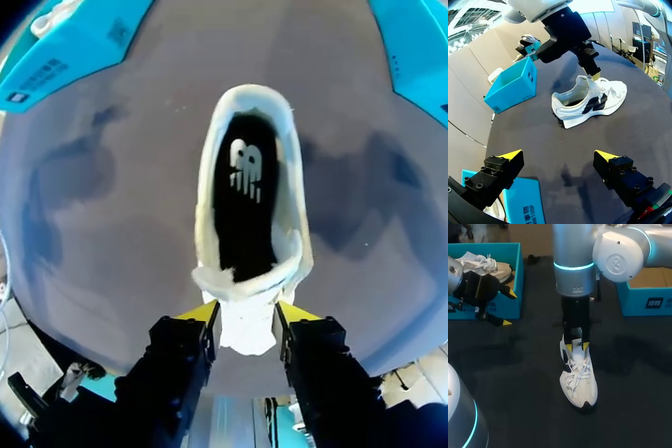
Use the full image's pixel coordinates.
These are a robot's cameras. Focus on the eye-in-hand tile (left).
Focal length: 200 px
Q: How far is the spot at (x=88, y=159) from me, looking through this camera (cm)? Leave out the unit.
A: 22.9
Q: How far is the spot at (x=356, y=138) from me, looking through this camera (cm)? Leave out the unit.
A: 18.9
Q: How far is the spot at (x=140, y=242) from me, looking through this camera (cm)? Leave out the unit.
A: 24.9
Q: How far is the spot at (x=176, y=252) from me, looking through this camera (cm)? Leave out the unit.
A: 24.6
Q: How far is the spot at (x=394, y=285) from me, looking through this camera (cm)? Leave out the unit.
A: 22.9
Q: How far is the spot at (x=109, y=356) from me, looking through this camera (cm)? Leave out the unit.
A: 33.4
